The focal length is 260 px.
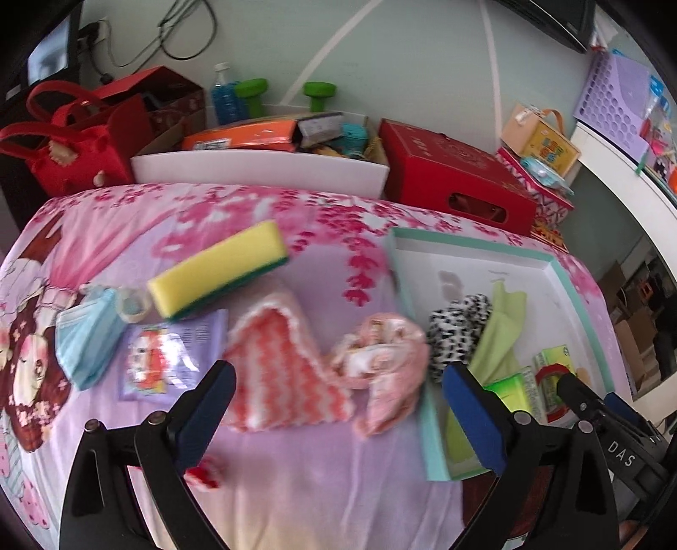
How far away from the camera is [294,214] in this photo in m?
0.288

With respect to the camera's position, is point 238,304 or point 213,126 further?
point 213,126

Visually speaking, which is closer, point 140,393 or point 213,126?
point 140,393

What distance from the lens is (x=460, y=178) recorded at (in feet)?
1.279

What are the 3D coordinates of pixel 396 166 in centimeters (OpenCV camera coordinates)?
(10.6, -22.3, 41.9)

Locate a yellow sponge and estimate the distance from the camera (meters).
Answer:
(220,271), 0.146 meters

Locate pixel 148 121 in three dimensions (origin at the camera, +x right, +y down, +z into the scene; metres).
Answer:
(-0.330, -0.297, 0.290)

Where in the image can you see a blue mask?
(85, 334)

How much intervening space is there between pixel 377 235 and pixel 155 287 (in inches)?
9.06

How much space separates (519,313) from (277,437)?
0.230m

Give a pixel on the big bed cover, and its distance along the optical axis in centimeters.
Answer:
(296,487), 12.9 centimeters

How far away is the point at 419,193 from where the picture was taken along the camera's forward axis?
1.320ft

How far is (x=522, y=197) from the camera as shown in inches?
16.13

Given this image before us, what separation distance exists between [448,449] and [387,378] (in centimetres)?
8.9

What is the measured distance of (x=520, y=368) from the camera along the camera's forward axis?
0.205 m

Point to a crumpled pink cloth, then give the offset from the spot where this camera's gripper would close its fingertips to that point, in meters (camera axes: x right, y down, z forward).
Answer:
[381,364], offset (0.026, 0.008, 0.016)

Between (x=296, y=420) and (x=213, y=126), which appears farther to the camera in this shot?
(x=213, y=126)

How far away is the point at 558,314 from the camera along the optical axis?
0.263 metres

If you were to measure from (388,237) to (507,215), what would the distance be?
14.10 inches

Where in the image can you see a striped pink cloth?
(288, 364)

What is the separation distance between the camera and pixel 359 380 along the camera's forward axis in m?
0.156

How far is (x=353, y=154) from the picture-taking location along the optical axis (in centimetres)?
45.0
